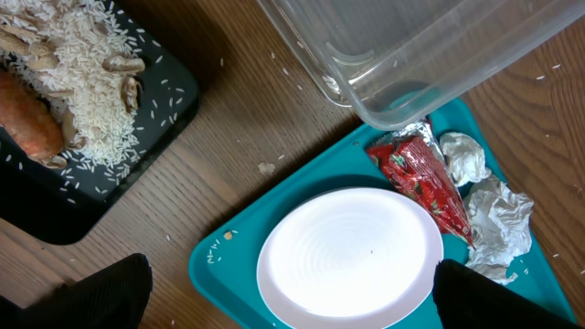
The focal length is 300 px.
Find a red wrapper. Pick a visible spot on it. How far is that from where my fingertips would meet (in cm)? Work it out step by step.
Where the fingertips would meet: at (290, 270), depth ~ 9.5 cm
Red wrapper: at (407, 163), depth ~ 24.7 cm
Ahead = object depth - fingertip depth = 24.7 - 9.5 = 15.2 cm
Right of the fingertips ~ 9.5 cm
Down from the fingertips ~ -3.5 cm
Distance = sqrt(ahead**2 + right**2 + down**2) = sqrt(15.2**2 + 9.5**2 + (-3.5)**2) = 18.3 cm
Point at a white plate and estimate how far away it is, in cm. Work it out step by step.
Pixel: (352, 251)
Edges: (260, 258), (441, 258)
Size in the image = 441 - 260 = 181 px
True size ~ 18.2 cm
Depth = focal length * true size / size in the image = 300 * 18.2 / 181 = 30.2 cm
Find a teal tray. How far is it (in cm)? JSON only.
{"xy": [342, 168], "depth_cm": 27.4}
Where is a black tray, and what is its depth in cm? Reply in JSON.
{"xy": [58, 220], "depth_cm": 25.5}
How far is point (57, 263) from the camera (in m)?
0.294
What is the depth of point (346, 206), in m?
0.282
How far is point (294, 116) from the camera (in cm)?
25.7
